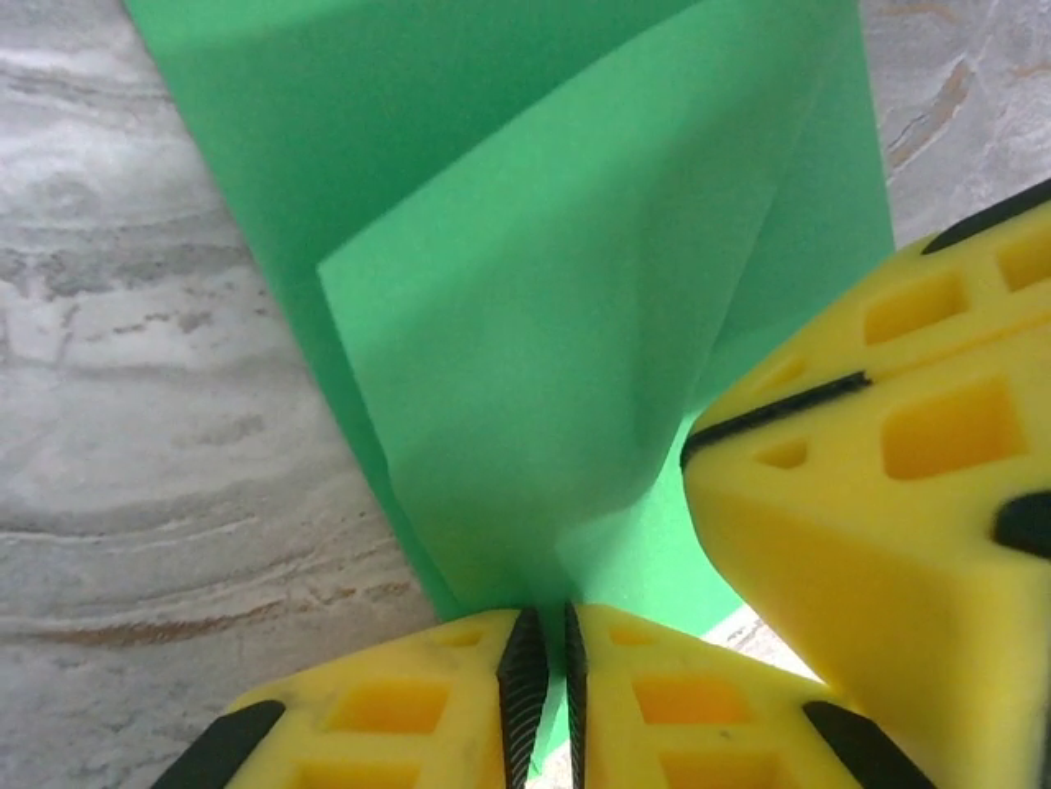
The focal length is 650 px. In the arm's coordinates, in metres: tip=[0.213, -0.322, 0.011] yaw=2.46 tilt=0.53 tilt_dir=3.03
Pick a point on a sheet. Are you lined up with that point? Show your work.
Sheet: at (559, 329)
Where the gripper would land: (542, 638)
Offset right in the picture ≈ 0.001 m
Offset up in the picture ≈ 0.045 m
Picture right, in the arm's axes = (cos(yaw), sin(yaw)) = (cos(2.46), sin(2.46)) = (-0.777, 0.630)
Picture up, in the arm's axes = (-sin(yaw), cos(yaw)) = (-0.630, -0.777)
Move = offset right × picture right + offset up × picture up = 0.001 × (-0.777, 0.630) + 0.045 × (-0.630, -0.777) = (-0.029, -0.034) m
Target = tip + move = (0.213, -0.322) + (-0.029, -0.034) = (0.184, -0.356) m
Distance to move = √((-0.029)² + (-0.034)²) = 0.045 m
Lined up (within 0.02 m)? 0.045 ≥ 0.02, so no
